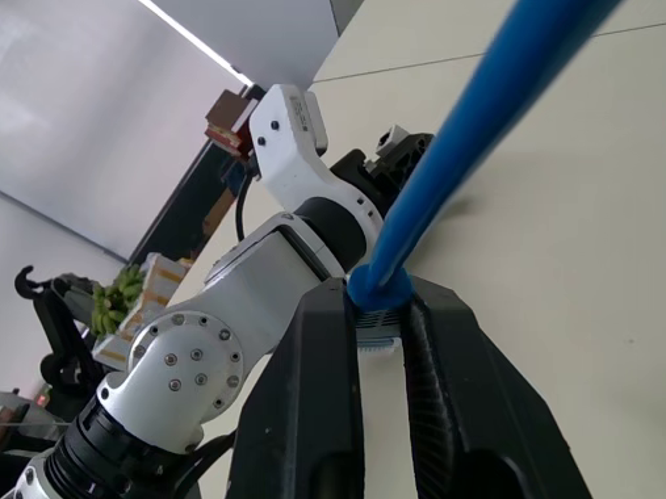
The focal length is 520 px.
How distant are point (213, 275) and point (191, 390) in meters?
0.056

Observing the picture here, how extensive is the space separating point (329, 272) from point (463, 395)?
186mm

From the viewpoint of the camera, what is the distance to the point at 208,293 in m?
0.235

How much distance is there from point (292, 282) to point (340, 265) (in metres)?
0.033

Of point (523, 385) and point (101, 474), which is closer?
point (523, 385)

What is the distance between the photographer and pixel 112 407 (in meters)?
0.227

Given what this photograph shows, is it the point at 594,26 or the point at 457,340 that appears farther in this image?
the point at 457,340

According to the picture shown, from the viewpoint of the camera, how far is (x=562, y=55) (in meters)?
0.044

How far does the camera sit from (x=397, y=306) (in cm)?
8.6

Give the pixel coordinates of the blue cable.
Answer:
(497, 103)

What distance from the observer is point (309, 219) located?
0.265 m

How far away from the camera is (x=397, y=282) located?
0.281 feet

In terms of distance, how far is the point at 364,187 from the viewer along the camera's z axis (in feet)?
0.980

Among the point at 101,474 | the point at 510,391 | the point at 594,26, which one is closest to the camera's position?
the point at 594,26

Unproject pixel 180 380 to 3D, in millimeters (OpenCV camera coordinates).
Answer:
(-67, 57, 226)

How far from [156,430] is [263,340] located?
60mm

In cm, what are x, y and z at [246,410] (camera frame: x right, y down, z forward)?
(-1.1, 2.1, 6.6)

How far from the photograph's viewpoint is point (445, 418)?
0.063 meters
